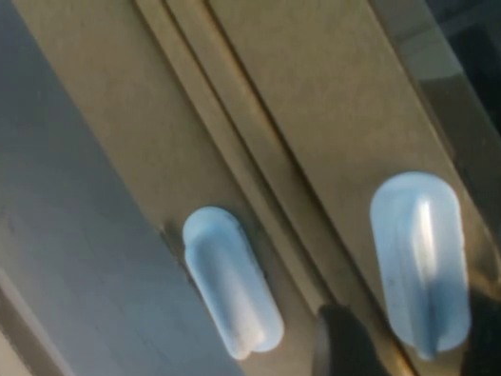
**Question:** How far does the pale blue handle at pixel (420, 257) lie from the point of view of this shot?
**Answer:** roughly 4.2 inches

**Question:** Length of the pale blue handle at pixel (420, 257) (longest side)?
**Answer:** roughly 1.5 inches

